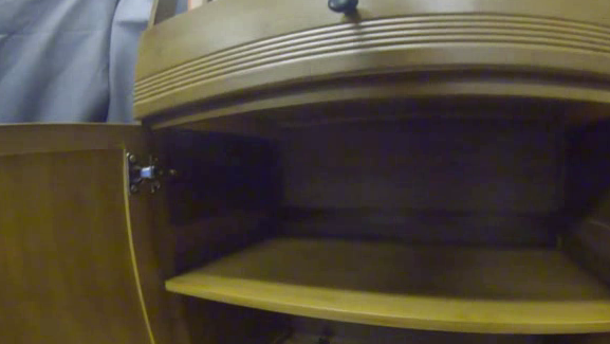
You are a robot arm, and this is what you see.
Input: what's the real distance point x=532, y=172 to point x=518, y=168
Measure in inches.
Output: 1.0
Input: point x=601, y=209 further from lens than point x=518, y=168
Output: No.
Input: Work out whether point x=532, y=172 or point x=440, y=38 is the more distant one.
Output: point x=532, y=172
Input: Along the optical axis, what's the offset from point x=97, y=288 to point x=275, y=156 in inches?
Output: 13.7
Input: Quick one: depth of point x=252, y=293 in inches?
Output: 13.0
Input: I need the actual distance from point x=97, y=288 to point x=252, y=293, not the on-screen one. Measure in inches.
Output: 6.8
